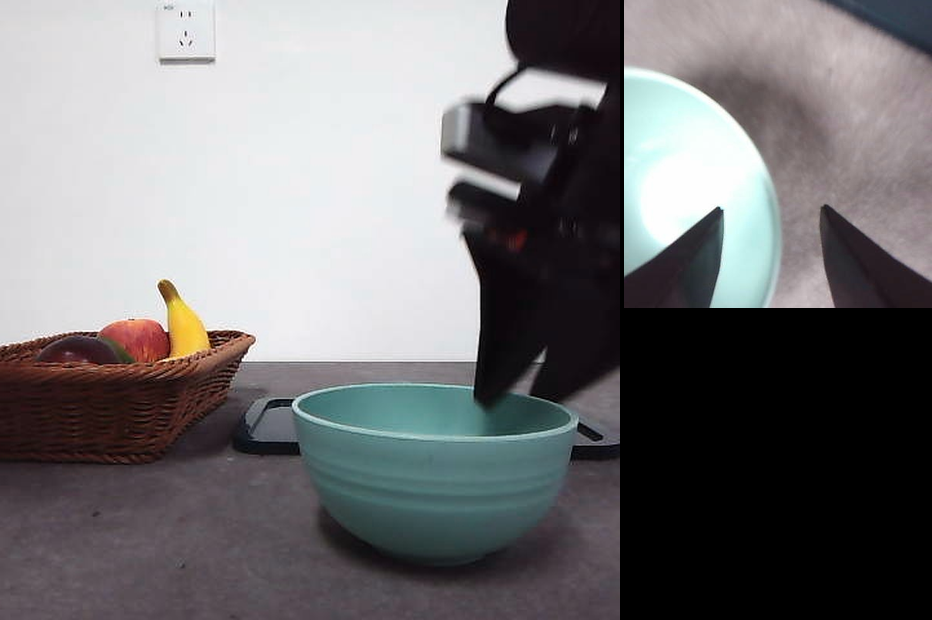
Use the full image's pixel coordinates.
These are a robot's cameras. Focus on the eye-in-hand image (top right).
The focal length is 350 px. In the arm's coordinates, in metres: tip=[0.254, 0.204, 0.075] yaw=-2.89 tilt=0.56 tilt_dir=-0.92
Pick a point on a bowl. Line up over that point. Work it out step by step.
Bowl: pixel (634, 197)
Going straight down, the gripper lands at: (779, 215)
Offset right in the image ≈ -0.084 m
Offset up in the image ≈ 0.004 m
Image right, in the arm's axes = (cos(yaw), sin(yaw)) = (cos(-2.89), sin(-2.89)) = (-0.969, -0.249)
Image up, in the arm's axes = (-sin(yaw), cos(yaw)) = (0.249, -0.969)
Move = offset right · image right + offset up · image up = -0.084 · (-0.969, -0.249) + 0.004 · (0.249, -0.969) = (0.082, 0.017) m
Goal = tip + move = (0.254, 0.204) + (0.082, 0.017) = (0.336, 0.221) m
Distance to move = √(0.082² + 0.017²) = 0.084 m
Lined up before the move (within 0.02 m)? 0.084 ≥ 0.02, so no
